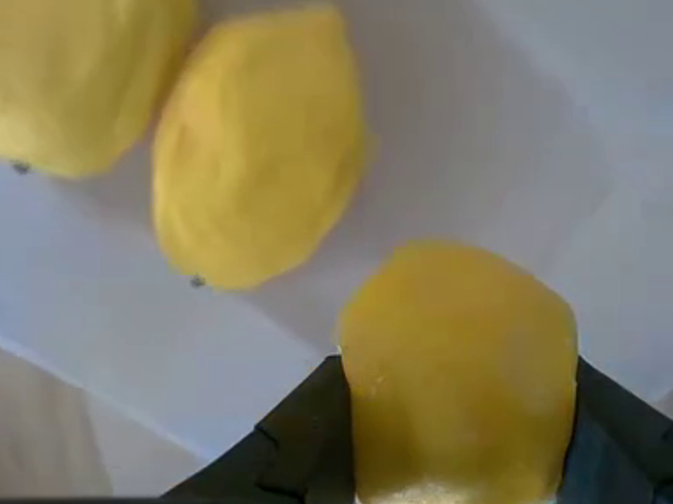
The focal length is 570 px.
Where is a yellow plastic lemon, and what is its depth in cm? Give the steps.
Location: (457, 332)
Opposite edges: (351, 391), (573, 391)
Apparent size = 573 - 351 = 222 px
True size: about 3.4 cm
Depth = focal length * true size / apparent size = 570 * 3.4 / 222 = 8.7 cm
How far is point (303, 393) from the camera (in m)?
0.085
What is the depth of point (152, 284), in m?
0.169
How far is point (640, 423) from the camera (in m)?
0.075
